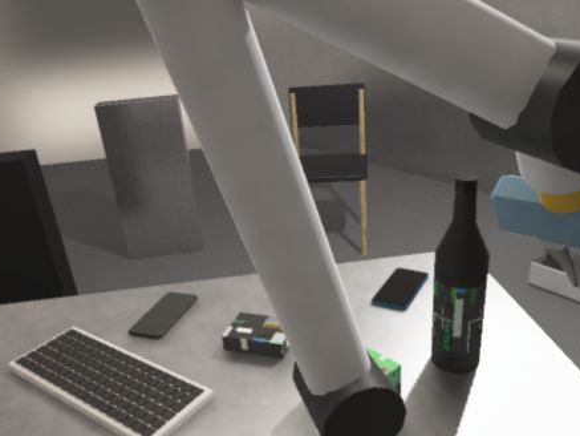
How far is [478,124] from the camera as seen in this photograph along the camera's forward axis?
0.442 m

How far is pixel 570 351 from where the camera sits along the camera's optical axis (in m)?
2.048

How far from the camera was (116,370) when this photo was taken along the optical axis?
2.824 ft

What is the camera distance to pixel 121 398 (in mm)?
796

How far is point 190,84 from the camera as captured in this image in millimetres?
374

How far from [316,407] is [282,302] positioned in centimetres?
12.5

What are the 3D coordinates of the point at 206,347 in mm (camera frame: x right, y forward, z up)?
(-145, 927, -225)

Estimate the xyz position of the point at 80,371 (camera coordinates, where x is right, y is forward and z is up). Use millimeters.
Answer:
(-340, 865, -249)

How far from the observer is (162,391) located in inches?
31.58

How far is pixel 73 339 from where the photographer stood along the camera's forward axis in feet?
3.135

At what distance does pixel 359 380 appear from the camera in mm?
499

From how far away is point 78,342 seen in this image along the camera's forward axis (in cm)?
94.5

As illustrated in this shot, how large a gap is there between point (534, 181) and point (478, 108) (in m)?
0.098

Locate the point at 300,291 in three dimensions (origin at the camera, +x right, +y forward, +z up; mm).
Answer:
(9, 448, -62)
